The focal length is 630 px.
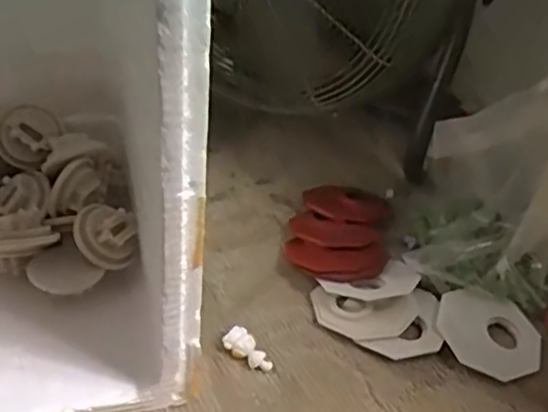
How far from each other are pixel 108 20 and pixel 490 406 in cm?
49.9

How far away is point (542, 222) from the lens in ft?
2.020

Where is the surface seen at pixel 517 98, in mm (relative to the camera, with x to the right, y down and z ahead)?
(222, -97, 576)

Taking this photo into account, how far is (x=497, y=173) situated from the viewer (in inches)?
25.38

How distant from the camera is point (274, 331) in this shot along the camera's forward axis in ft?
1.998

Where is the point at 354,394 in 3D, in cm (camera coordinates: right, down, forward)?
(7.1, 16.5, 55.6)

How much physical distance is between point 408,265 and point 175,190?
0.329 metres

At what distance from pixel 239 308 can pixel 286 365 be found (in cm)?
8.1

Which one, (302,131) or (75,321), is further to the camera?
(302,131)

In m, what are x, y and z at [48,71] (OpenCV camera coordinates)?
(-0.241, -0.143, 0.675)

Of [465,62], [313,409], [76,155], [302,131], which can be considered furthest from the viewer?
[302,131]

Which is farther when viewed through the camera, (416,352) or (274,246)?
(274,246)

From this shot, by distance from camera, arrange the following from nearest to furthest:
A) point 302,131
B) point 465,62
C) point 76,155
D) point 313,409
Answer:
point 313,409
point 76,155
point 465,62
point 302,131

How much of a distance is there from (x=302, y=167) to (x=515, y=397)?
0.385m

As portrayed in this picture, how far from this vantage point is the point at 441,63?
2.331 ft

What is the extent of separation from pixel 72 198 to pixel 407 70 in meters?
0.399

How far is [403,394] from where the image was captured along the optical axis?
56.3 centimetres

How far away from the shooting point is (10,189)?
60.3cm

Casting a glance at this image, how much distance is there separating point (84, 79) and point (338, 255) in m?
0.348

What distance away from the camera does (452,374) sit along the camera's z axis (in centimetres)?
58.5

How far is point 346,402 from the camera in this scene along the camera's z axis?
546 millimetres

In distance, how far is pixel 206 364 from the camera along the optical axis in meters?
0.578

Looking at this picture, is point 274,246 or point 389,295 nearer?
point 389,295
